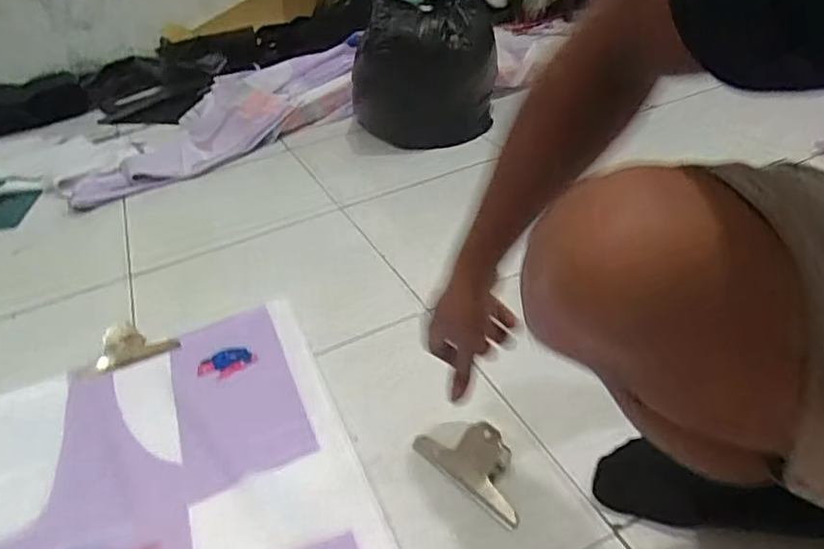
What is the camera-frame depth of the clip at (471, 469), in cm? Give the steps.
Edge pixels: (415, 436), (519, 521)
Real size parallel to the image plane ≈ 14.0 cm
Size in the image = √((519 − 415)² + (521 − 436)²) = 134 px
Focal length ≈ 600 px
Distance = focal length × real size ÷ size in the image = 600 × 14.0 ÷ 134 = 62.7 cm
